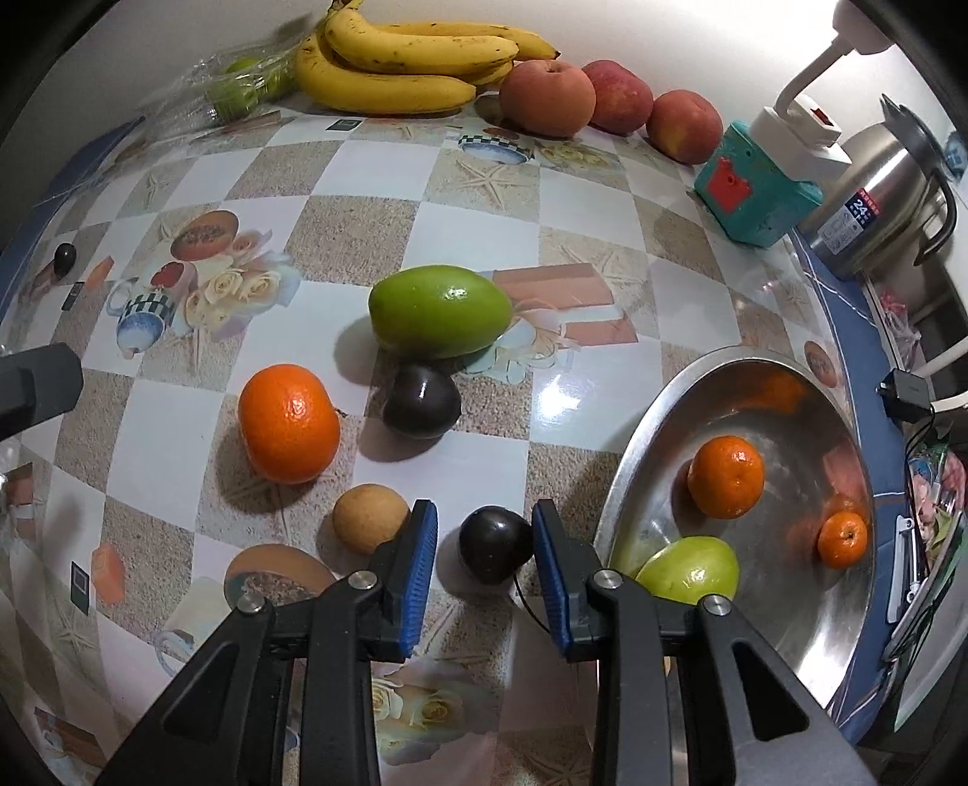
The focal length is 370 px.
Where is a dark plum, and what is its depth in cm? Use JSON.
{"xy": [495, 545], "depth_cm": 11.3}
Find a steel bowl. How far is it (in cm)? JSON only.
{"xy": [654, 424], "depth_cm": 12.3}
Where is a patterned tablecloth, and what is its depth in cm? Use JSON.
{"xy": [363, 200], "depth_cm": 17.4}
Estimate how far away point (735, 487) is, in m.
0.12
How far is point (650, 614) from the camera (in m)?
0.06
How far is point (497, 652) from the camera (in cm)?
12.1
